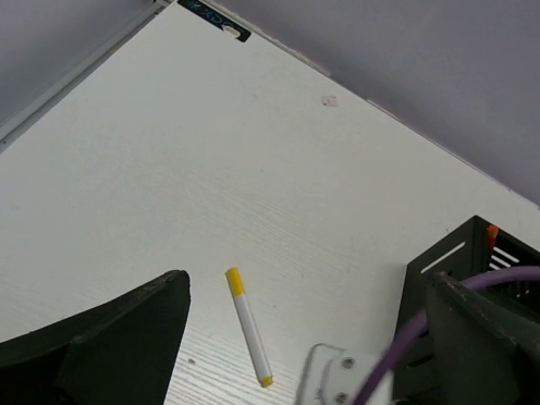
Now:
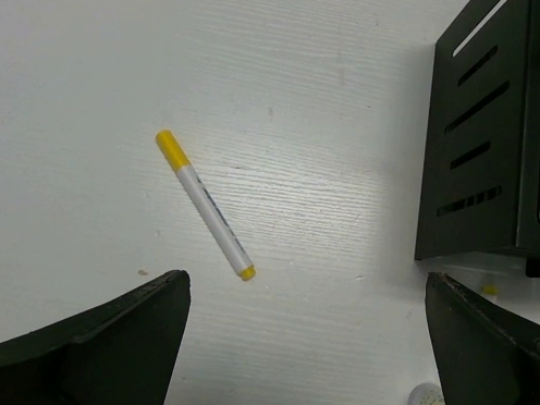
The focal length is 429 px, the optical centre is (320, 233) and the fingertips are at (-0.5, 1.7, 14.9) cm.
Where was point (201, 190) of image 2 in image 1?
[249, 313]
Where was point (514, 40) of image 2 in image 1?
[463, 268]
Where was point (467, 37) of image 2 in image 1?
[431, 264]
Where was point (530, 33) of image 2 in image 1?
[473, 266]
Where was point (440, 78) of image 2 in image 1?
[410, 285]
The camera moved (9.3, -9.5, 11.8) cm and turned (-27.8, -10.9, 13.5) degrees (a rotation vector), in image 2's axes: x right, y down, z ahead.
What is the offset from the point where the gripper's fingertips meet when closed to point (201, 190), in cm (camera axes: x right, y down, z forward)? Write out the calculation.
Match in image 1: (249, 313)
Lens distortion: small
Corrected for the turn = (249, 313) rotated by (27.8, 10.9, -13.5) degrees = (327, 107)
Parallax in x = 327 - 201 = 126 px
Pixels from centre = 327 - 320 = 7 px
Depth = (focal length * move right - pixels from centre * move ahead) / parallax = (429 * 9.3 - 7 * 11.8) / 126 = (3989.7 - 82.6) / 126 = 3907.1 / 126 = 31.0 cm
Right of the camera = (x - centre x) * depth / focal length = (201 - 320) * 31.0 / 429 = -8.6 cm
Down from the camera = (y - centre y) * depth / focal length = (190 - 233) * 31.0 / 429 = -3.1 cm
From the fingertips = (right, down, depth) - fingertips = (-8.6, -3.1, 31.0) - (-0.5, 1.7, 14.9) = (-8.1, -4.8, 16.1) cm
Between the fingers? no
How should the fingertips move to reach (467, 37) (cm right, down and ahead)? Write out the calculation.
Match in image 1: (431, 264)
Lens distortion: small
Corrected for the turn = (431, 264) rotated by (27.8, 10.9, -13.5) degrees = (520, -5)
Parallax in x = 520 - 467 = 53 px
Pixels from centre = 520 - 320 = 200 px
Depth = (focal length * move right - pixels from centre * move ahead) / parallax = (429 * 9.3 - 200 * 11.8) / 53 = (3989.7 - 2360) / 53 = 1629.7 / 53 = 30.7 cm
Right of the camera ~ 10.7 cm
Down from the camera ~ -14.3 cm
From the fingertips = (right, down, depth) - fingertips = (10.7, -14.3, 30.7) - (-0.5, 1.7, 14.9) = (11.2, -16.0, 15.8) cm
Between the fingers? no
